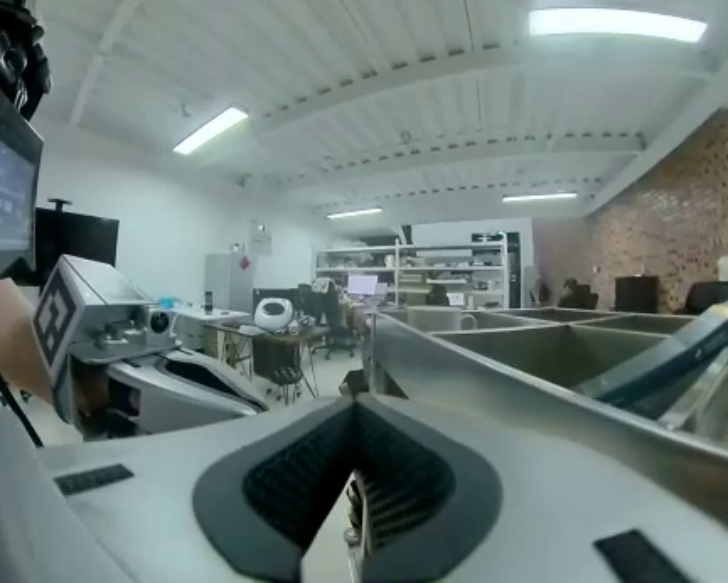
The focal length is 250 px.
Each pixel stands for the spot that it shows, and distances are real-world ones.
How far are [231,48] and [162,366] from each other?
2.170 meters

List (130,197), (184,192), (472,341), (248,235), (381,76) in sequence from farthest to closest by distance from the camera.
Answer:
1. (248,235)
2. (184,192)
3. (130,197)
4. (381,76)
5. (472,341)

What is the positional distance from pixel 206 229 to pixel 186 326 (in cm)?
125.2

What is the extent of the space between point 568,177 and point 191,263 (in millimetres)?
4961

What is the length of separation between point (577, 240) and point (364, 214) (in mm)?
3405

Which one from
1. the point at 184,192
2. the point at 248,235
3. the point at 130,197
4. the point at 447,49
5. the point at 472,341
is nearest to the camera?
the point at 472,341

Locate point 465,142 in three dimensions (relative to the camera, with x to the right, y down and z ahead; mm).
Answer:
(1078, -1540, 2281)

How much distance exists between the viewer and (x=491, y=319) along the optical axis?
364 mm

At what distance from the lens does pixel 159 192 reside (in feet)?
7.719

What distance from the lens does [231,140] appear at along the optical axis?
2272 millimetres

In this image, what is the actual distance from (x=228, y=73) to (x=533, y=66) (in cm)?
223.4

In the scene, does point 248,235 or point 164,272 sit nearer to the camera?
point 164,272

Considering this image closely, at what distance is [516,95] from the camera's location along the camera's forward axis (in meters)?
1.510

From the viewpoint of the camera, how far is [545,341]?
0.260m

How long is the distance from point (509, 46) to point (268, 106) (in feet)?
6.660

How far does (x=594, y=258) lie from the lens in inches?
112.50

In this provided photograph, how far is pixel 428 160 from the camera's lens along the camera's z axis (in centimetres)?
255.7

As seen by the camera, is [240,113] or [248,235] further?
[248,235]

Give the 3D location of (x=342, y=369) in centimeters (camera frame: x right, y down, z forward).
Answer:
(-25.6, 96.5, 307.7)

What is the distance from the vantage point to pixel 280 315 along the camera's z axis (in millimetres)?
1896

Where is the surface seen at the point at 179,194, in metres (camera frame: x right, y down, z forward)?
(-2.275, -1.143, 2.565)

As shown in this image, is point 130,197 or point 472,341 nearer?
point 472,341

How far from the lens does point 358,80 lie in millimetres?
1596
